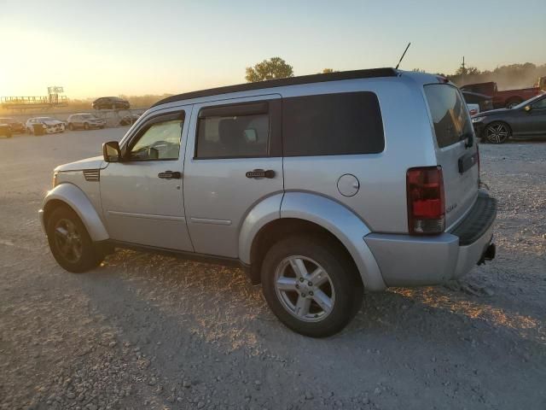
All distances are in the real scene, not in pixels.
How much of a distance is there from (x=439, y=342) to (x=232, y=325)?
1650mm

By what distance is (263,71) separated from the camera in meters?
63.5

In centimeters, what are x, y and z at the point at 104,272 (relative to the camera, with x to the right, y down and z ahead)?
(-198, 79, 479)

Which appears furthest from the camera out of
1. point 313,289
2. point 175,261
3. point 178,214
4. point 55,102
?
point 55,102

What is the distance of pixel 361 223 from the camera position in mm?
2822

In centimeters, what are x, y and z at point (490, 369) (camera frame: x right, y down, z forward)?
(145, 110, 272)

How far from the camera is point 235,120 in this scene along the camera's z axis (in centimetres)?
345

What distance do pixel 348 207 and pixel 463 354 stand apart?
1.33 meters

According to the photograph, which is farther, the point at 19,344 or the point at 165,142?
the point at 165,142

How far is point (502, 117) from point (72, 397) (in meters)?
13.7

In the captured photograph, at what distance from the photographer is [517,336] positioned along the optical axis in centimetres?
306

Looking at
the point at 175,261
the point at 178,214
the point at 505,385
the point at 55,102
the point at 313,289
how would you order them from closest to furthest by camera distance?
the point at 505,385 → the point at 313,289 → the point at 178,214 → the point at 175,261 → the point at 55,102

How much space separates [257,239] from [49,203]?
2.95 meters

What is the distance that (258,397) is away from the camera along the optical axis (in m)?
2.60

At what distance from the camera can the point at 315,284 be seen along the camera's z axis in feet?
10.2

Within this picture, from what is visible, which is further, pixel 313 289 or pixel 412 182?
pixel 313 289

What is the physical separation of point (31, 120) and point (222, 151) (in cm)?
3825

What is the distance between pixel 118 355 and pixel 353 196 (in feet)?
7.01

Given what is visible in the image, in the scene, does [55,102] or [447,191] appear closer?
[447,191]

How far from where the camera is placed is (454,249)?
2664mm

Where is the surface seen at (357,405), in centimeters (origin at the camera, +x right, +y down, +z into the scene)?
(52, 122, 249)

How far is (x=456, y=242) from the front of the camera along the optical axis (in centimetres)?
269

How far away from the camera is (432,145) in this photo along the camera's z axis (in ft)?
8.71
